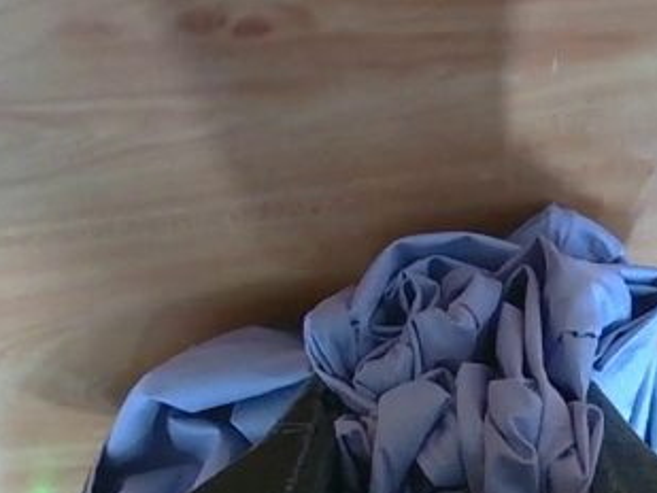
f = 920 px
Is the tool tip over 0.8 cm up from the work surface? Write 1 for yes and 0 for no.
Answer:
1.
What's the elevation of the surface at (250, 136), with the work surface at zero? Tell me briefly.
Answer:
It's 0.0 cm up.
